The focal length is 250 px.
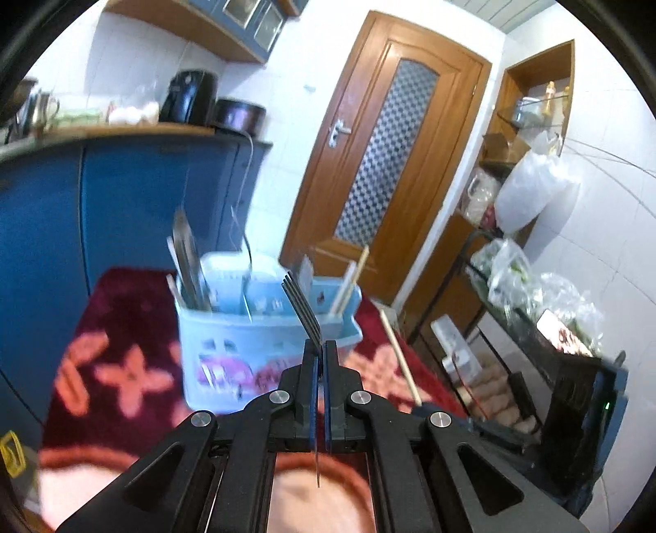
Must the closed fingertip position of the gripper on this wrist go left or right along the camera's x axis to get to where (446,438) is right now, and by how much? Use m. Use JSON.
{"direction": "right", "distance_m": 0.036}

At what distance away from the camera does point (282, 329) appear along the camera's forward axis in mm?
205

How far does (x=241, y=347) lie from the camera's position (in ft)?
0.655

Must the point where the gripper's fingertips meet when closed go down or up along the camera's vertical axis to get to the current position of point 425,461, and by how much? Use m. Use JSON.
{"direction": "down", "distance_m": 0.021}

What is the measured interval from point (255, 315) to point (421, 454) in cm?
22.8

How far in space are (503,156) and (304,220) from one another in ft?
4.086

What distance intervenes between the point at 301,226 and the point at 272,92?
0.923 meters

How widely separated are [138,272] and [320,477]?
0.441m

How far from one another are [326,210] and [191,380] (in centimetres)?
143.9

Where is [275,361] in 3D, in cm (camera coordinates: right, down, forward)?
(-4.4, 7.5, 22.3)

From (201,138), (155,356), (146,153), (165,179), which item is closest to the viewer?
(155,356)

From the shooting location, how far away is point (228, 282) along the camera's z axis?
0.761ft

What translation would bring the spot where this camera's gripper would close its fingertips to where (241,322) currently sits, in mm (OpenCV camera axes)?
(-63, -3, 56)

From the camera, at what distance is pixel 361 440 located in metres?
0.066

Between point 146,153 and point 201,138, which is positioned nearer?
point 146,153

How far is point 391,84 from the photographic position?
1125mm

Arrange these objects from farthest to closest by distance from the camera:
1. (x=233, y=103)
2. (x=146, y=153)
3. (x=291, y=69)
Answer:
1. (x=291, y=69)
2. (x=233, y=103)
3. (x=146, y=153)

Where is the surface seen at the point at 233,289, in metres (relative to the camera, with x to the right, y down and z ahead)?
(-0.088, 0.008, 0.238)

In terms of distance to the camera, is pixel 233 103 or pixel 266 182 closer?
pixel 233 103

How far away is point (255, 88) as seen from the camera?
1238 mm

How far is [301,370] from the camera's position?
0.096 m

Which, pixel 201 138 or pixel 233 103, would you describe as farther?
pixel 233 103

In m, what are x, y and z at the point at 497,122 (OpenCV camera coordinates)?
(1.028, -0.934, 1.005)

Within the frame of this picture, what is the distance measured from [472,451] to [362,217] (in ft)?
5.170

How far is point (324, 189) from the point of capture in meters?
1.477

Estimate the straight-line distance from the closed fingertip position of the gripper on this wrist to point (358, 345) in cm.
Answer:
31.2

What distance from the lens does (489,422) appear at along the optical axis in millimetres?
161
